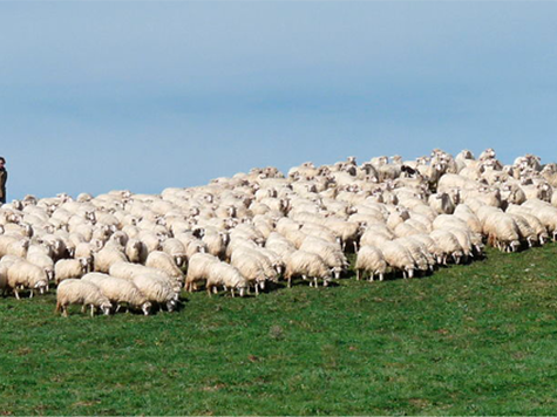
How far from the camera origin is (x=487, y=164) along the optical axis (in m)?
43.6

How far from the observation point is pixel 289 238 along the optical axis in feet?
110

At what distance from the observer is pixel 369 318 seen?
25097 millimetres

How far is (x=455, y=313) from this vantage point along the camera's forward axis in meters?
25.5

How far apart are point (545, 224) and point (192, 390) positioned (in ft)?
60.1

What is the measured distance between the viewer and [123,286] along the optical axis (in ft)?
83.8

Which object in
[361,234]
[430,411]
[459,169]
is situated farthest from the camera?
[459,169]

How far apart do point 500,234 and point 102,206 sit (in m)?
15.3

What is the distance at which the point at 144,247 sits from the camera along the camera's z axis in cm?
3099

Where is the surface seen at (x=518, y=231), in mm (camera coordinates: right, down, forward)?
(7078, 674, 33365)

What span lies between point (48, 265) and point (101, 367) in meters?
9.15

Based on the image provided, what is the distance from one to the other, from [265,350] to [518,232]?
45.6 ft

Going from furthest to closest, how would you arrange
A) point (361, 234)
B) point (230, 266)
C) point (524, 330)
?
point (361, 234)
point (230, 266)
point (524, 330)

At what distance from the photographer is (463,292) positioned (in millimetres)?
27777

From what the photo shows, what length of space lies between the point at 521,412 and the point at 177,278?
43.8 feet

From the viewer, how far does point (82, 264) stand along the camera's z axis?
28.9 m

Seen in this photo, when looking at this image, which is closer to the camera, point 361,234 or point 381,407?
point 381,407

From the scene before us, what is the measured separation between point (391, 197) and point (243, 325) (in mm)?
14728

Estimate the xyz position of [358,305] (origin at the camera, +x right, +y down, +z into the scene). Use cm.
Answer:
(188, 228, 2664)

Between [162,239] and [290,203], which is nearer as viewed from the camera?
[162,239]

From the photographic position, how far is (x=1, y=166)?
4620 cm

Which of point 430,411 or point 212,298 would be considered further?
point 212,298

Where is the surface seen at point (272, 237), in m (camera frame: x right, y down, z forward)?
(-0.17, 0.81, 31.60)
